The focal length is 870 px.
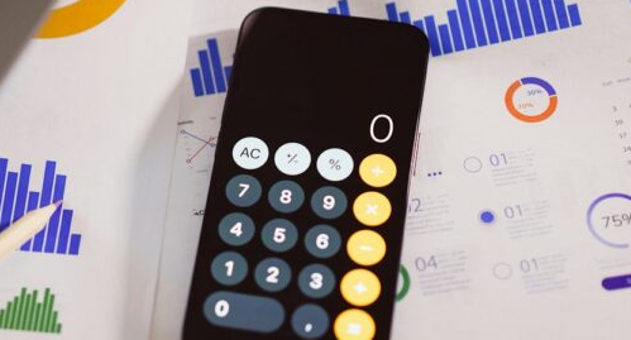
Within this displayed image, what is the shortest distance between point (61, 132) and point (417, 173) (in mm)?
196

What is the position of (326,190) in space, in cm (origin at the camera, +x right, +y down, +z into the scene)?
(1, 1, 46)

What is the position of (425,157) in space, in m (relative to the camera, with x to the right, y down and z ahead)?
(0.06, -0.01, 0.48)

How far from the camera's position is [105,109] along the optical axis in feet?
1.58

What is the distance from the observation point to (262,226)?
0.45 meters

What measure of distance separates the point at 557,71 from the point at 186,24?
206 millimetres

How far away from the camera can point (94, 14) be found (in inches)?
19.7

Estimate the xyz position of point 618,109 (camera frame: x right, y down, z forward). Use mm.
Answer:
(160, -31, 488)

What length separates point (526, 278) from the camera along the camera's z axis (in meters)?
0.45

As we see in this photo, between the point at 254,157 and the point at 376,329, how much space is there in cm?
11

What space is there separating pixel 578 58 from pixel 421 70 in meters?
0.09

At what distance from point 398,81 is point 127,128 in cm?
15

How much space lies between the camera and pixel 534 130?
483mm

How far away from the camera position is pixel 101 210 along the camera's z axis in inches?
18.0

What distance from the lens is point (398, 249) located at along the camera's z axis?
44 cm

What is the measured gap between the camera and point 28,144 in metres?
0.47

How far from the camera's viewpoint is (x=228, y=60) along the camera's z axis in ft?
1.63

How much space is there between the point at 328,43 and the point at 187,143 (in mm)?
94
